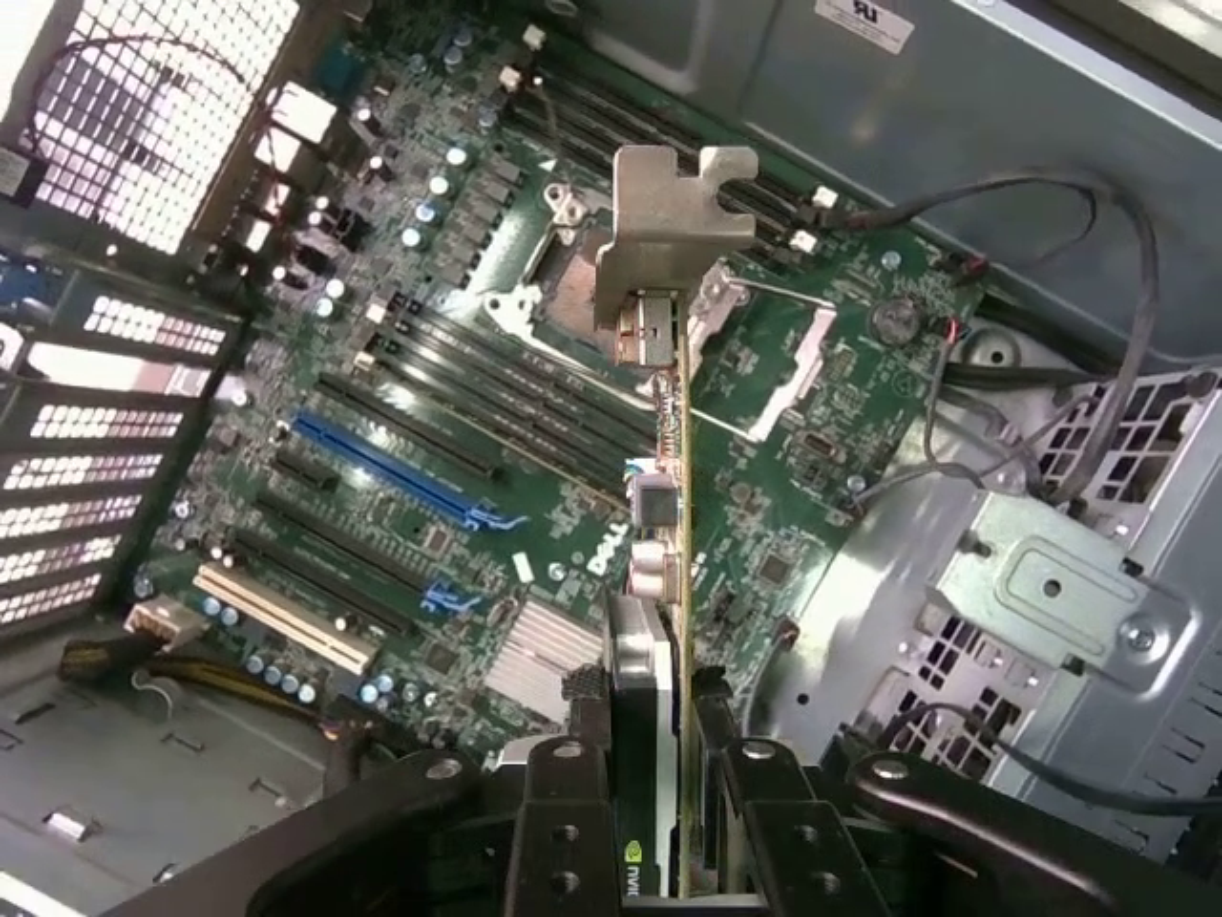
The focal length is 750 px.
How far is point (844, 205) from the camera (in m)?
0.332
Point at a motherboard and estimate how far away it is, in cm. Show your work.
Position in the image: (401, 530)
Edge pixels: (268, 289), (826, 569)
Span in pixels = sqrt((826 - 268)^2 + (569 - 289)^2) = 624 px
Physical span: about 28.4 cm
Distance from the camera = focal length * physical span / span in pixels = 750 * 28.4 / 624 = 34.1 cm
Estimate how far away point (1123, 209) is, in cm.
23.8
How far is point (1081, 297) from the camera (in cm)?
31.4
